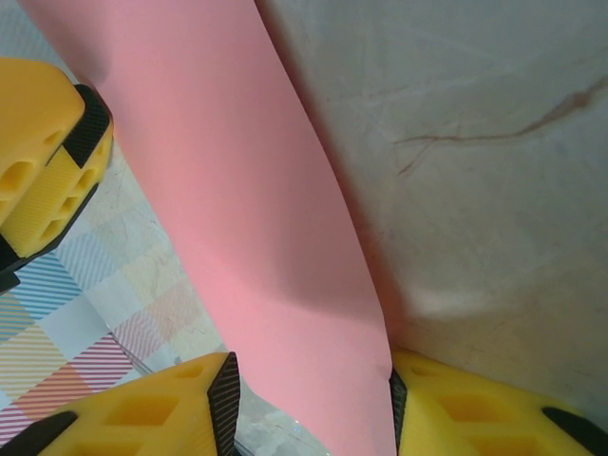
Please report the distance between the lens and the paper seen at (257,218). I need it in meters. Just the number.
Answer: 0.097
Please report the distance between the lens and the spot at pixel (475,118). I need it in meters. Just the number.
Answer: 0.048
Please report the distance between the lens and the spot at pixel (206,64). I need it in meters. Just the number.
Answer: 0.078
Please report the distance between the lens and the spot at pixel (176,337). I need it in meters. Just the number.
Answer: 0.264
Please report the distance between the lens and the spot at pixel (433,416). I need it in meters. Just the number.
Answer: 0.060
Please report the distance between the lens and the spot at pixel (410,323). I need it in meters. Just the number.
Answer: 0.080
